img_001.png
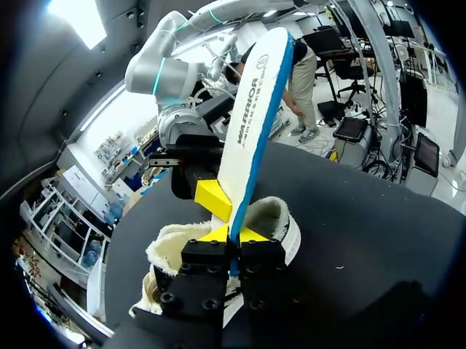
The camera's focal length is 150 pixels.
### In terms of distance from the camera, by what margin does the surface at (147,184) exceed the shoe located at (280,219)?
The surface at (147,184) is 3.3 ft farther back.

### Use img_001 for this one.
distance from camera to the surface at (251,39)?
The camera is 12.1 ft from the surface at (251,39).

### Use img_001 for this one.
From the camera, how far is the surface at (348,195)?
The camera is 0.5 ft from the surface at (348,195).

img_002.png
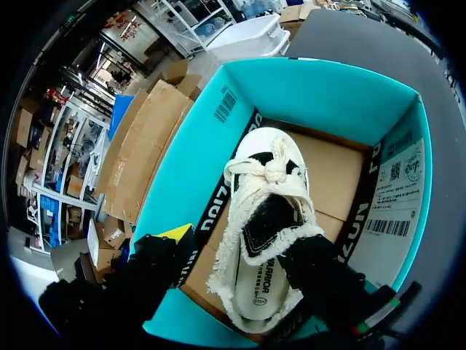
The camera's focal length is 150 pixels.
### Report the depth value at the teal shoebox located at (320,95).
Around 0.4 ft.

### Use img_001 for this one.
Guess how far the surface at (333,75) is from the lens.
7.4 ft from the camera.

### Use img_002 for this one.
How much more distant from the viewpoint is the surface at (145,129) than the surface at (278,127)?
Just about 0.5 ft.

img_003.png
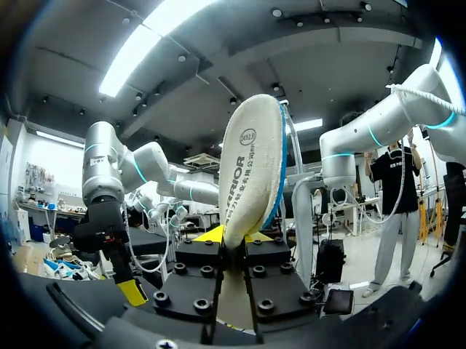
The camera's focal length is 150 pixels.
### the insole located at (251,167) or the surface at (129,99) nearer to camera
The insole located at (251,167), I think.

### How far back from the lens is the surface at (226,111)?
It's about 11.6 ft away.

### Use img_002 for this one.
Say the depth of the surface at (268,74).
It's 0.5 ft away.

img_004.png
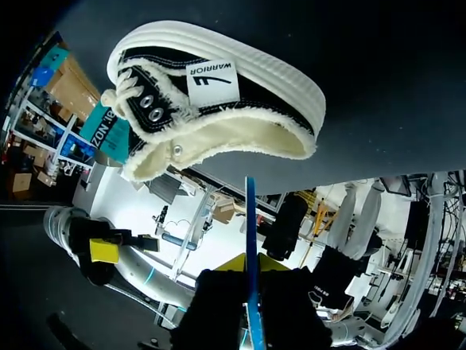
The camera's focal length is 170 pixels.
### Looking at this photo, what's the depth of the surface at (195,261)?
10.3 ft from the camera.

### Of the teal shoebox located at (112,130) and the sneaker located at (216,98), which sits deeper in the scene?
The teal shoebox is the farther one.

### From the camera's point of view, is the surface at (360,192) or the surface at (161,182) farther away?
Farther: the surface at (161,182)

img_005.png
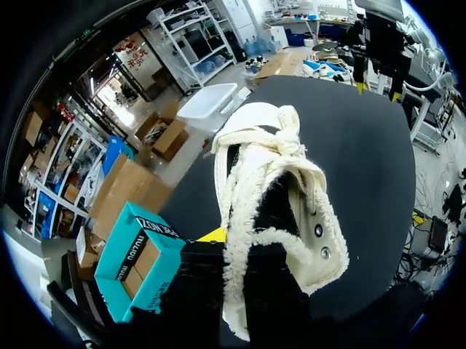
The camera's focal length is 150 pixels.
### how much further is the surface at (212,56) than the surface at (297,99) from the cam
6.6 ft, approximately.

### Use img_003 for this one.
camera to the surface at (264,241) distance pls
Approximately 0.3 ft.

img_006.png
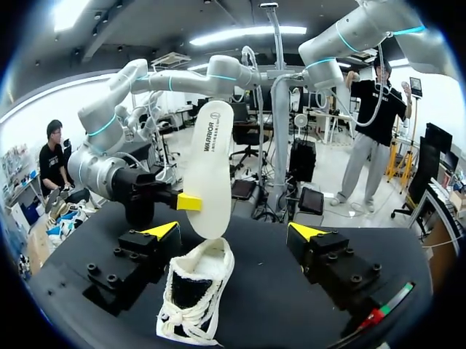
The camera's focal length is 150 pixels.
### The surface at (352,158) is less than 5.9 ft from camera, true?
Yes.

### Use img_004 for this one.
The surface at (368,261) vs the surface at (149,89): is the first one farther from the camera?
Yes.

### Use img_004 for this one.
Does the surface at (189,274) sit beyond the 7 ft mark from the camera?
Yes.

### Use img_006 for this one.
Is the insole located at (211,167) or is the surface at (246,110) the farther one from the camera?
That would be the surface at (246,110).

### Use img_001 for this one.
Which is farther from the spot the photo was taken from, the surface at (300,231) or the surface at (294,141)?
Farther: the surface at (294,141)

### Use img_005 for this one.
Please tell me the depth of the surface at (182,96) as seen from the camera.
9.6 ft, roughly.

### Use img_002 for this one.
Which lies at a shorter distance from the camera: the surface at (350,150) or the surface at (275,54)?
The closer one is the surface at (350,150).

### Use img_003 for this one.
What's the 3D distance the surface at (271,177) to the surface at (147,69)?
I'd say 10.3 ft.

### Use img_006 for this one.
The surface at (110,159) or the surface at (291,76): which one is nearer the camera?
The surface at (110,159), by the look of it.

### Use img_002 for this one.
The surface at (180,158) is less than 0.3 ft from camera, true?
No.

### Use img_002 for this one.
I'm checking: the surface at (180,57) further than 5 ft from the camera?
Yes.

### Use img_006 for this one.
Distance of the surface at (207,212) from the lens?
The depth is 0.8 ft.

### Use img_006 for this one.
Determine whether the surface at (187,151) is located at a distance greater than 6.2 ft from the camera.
Yes.

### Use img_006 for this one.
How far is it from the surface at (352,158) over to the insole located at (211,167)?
~5.3 ft

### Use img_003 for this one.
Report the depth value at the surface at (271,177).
Somewhere near 0.3 ft.

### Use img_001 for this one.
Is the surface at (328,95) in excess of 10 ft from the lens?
No.

